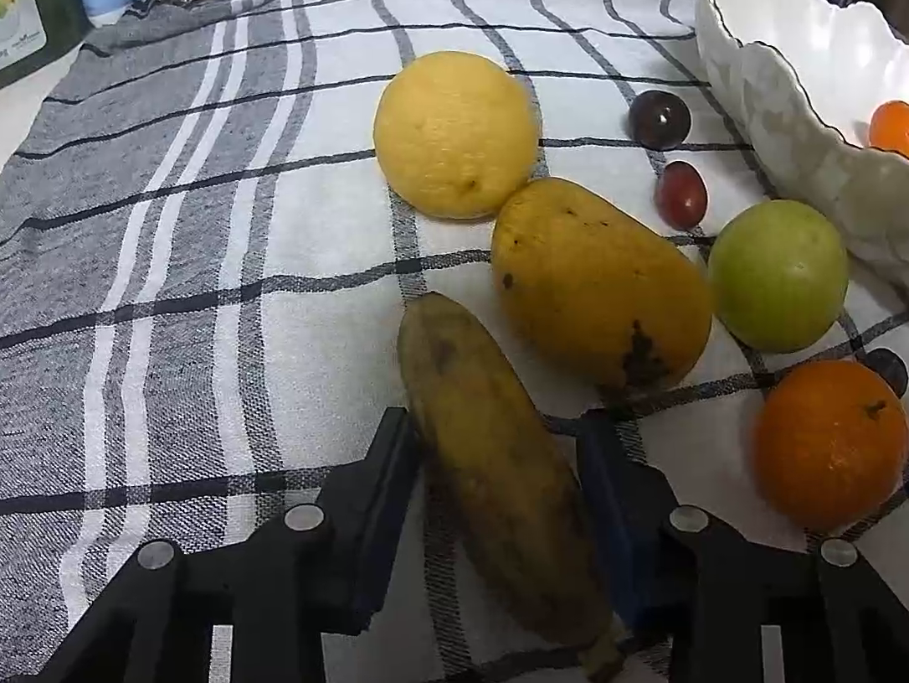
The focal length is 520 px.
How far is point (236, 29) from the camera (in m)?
0.270
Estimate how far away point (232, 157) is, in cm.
19.1
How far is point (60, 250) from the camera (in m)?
0.152
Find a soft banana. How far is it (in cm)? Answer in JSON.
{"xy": [502, 494], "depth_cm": 9.5}
